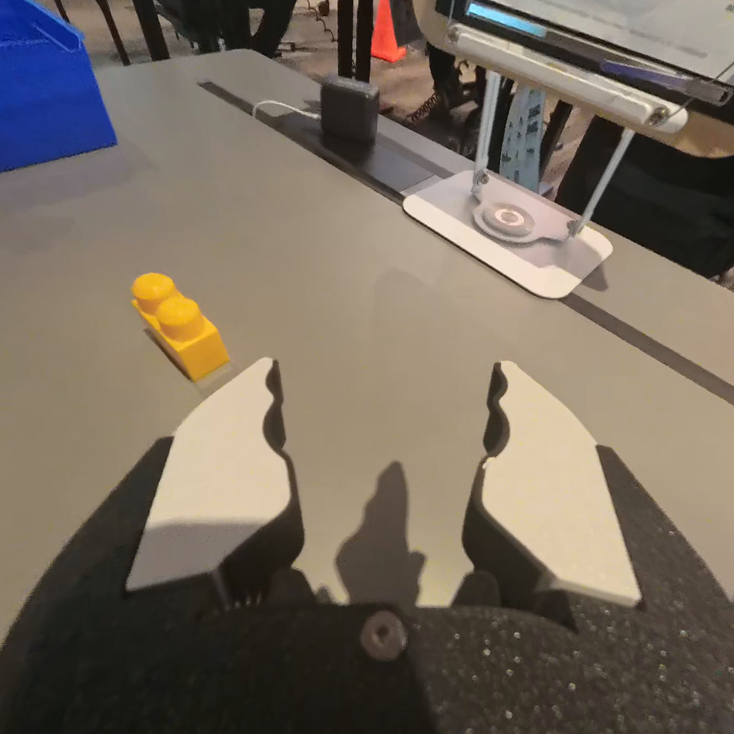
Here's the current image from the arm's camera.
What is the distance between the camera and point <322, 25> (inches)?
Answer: 144.4 in
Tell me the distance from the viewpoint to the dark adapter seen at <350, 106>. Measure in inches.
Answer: 20.3 in
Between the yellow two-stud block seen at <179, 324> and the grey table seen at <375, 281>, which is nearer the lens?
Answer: the yellow two-stud block
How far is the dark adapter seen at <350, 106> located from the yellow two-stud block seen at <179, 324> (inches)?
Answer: 17.0 in
